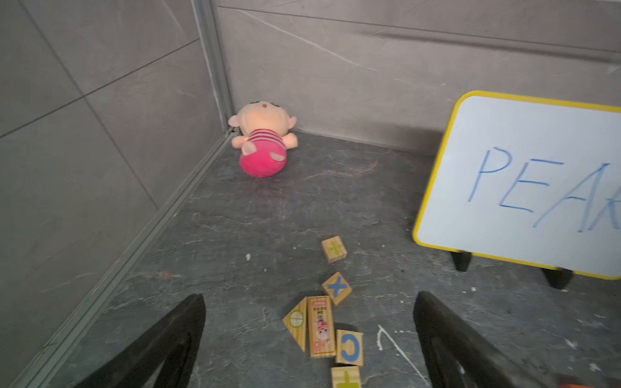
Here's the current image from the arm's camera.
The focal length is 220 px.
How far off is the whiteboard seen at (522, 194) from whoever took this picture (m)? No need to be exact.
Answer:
0.29
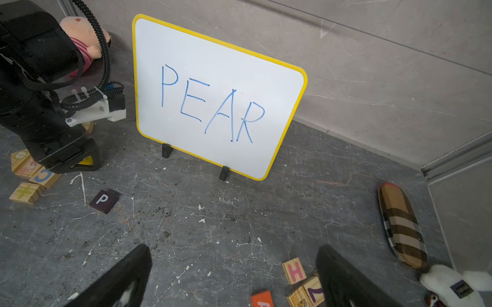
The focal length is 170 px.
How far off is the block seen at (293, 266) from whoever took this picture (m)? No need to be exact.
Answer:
0.29
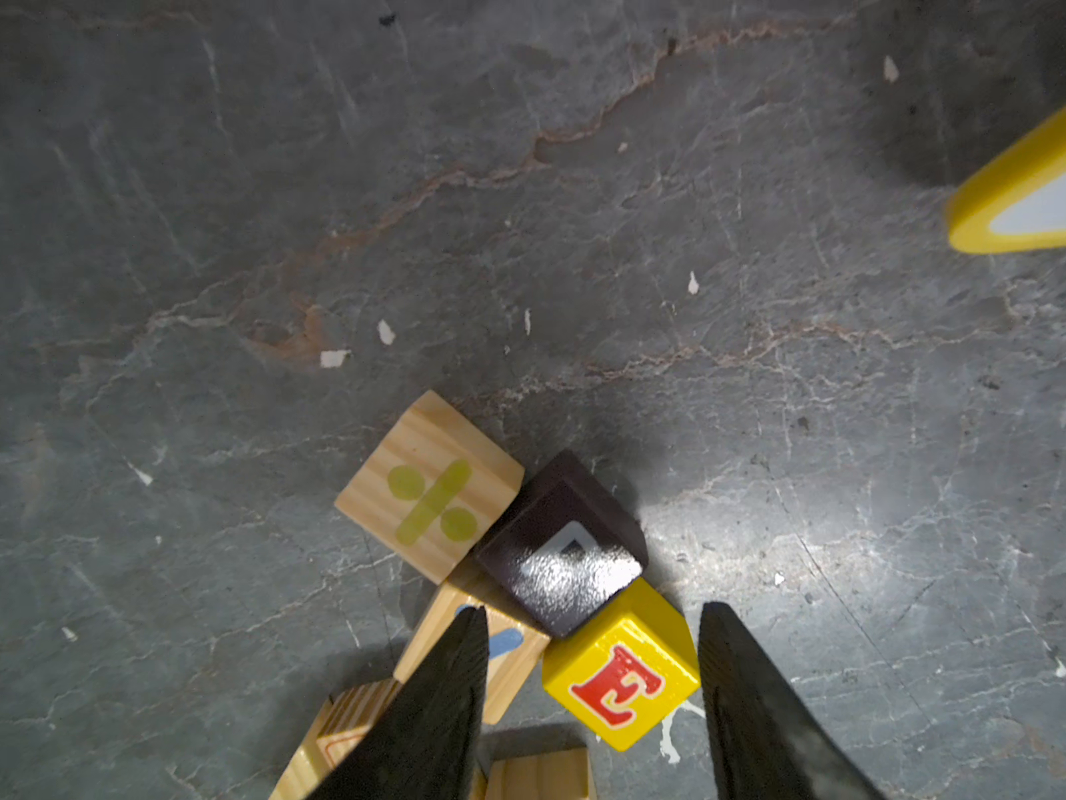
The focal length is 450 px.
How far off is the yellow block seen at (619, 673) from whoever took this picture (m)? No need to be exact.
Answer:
0.11
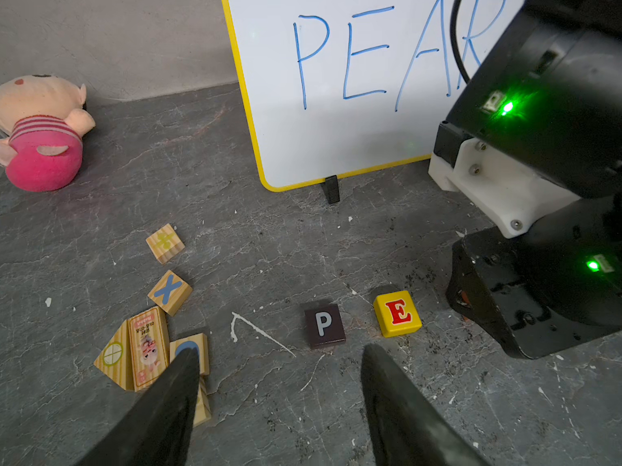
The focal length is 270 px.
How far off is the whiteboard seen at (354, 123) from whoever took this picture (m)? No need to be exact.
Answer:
0.29
